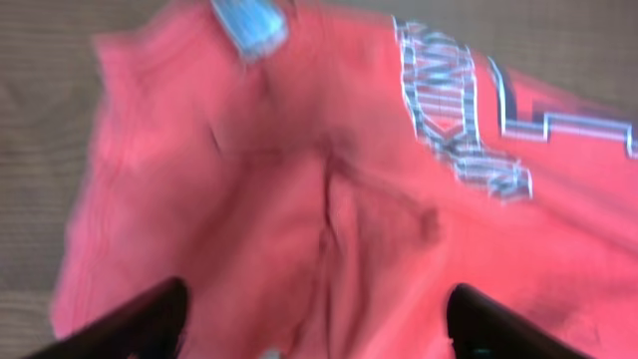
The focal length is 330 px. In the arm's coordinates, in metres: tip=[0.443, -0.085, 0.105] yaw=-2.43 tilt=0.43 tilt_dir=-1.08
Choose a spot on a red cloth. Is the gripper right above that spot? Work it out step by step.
Red cloth: pixel (271, 192)
Where the gripper would land: (301, 229)
Error right in the image ≈ -0.019 m
Error up in the image ≈ 0.021 m
Image right, in the arm's axes = (cos(yaw), sin(yaw)) = (cos(-2.43), sin(-2.43)) = (-0.757, -0.653)
Image up, in the arm's axes = (-sin(yaw), cos(yaw)) = (0.653, -0.757)
Move = error right × image right + error up × image up = -0.019 × (-0.757, -0.653) + 0.021 × (0.653, -0.757) = (0.028, -0.003) m
Goal = tip + move = (0.443, -0.085) + (0.028, -0.003) = (0.471, -0.088) m
Length of the move = √(0.028² + (-0.003)²) = 0.028 m
Lined up (within 0.02 m)? 0.028 ≥ 0.02, so no
